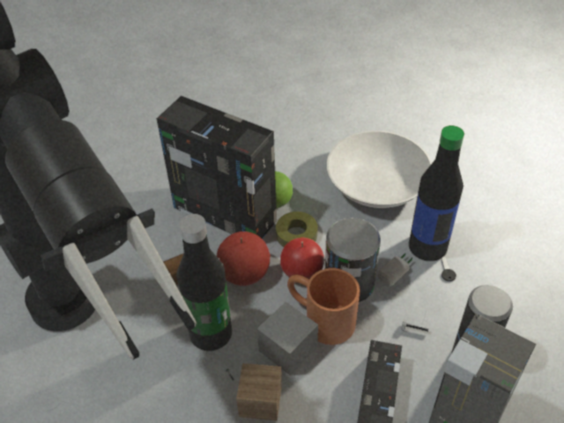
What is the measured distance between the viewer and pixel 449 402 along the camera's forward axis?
0.780 meters

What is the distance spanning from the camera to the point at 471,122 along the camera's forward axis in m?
1.263

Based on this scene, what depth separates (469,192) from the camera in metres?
1.146

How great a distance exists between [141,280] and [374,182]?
411 millimetres

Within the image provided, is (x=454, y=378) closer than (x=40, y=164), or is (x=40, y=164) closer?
(x=40, y=164)

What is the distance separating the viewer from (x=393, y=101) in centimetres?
130.5

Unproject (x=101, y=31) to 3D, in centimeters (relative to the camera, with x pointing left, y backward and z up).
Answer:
(38.1, -147.7, 38.1)

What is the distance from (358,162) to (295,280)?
31.3cm

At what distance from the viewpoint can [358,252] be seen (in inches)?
36.44

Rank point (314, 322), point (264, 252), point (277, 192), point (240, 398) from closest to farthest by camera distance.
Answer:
1. point (240, 398)
2. point (314, 322)
3. point (264, 252)
4. point (277, 192)

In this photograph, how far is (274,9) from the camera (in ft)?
4.996

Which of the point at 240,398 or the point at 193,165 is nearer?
the point at 240,398

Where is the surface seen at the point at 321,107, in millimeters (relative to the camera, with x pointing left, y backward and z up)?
(-73, -1298, 194)

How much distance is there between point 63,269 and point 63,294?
0.154 feet

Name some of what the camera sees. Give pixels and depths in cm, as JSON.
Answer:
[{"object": "bottle", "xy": [438, 199], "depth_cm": 95.2}, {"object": "bowl", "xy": [377, 167], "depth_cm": 118.2}]

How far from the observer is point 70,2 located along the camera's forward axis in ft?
5.104

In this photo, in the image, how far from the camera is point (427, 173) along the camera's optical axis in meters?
0.954

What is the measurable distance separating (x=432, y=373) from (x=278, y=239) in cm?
30.4
